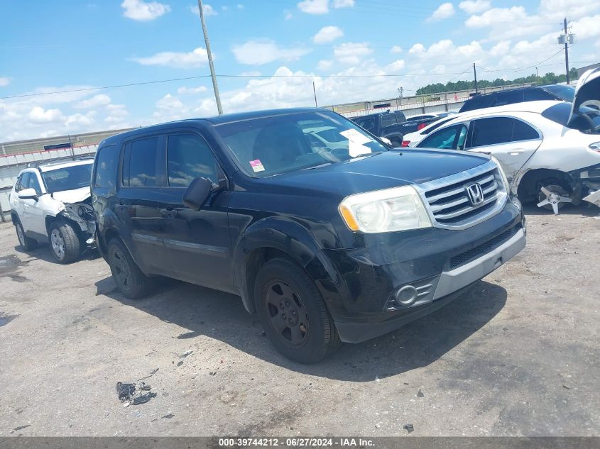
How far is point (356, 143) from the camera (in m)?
4.973
